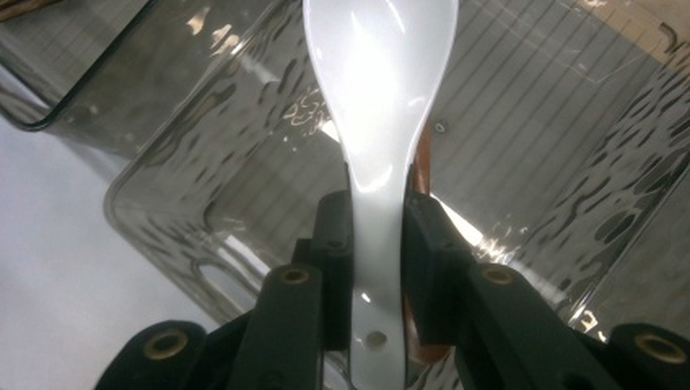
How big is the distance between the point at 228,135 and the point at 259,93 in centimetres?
2.5

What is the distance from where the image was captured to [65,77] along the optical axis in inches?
8.33

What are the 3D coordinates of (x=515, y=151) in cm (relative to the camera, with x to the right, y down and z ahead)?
(9.5, -2.5, 19.6)

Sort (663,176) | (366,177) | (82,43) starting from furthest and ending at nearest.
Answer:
(82,43) > (663,176) > (366,177)

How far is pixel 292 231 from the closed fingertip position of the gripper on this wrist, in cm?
9.3

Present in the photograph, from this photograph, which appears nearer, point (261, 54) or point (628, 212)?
point (628, 212)

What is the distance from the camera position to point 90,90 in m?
0.133

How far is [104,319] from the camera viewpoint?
197mm

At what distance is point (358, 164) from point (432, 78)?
0.088 feet

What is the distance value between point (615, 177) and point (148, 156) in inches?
7.61

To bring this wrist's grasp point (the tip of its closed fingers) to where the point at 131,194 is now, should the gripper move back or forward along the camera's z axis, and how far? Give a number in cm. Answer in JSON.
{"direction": "forward", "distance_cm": 1.9}

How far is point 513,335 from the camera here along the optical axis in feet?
0.181

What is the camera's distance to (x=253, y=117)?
0.179 m

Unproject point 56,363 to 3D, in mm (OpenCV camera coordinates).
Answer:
(-161, 93, 196)

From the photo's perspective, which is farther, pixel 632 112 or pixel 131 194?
pixel 632 112

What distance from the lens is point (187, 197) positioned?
0.173 metres

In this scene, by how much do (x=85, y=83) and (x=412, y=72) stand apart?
12.3cm

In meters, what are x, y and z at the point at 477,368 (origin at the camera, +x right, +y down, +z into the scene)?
(0.026, 0.033, 0.067)

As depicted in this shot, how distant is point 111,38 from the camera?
213 mm

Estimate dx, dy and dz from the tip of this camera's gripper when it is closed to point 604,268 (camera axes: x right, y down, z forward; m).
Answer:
(0.079, 0.016, 0.005)

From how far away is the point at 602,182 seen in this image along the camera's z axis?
162 mm

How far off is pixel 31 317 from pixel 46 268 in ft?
0.091

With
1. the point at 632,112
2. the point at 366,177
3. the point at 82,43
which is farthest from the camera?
the point at 82,43

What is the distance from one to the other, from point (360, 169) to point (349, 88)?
0.020 meters

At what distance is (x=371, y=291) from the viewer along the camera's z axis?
9.3 cm

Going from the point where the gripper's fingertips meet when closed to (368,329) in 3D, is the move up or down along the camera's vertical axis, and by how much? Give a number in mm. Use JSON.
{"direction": "down", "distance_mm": 27}
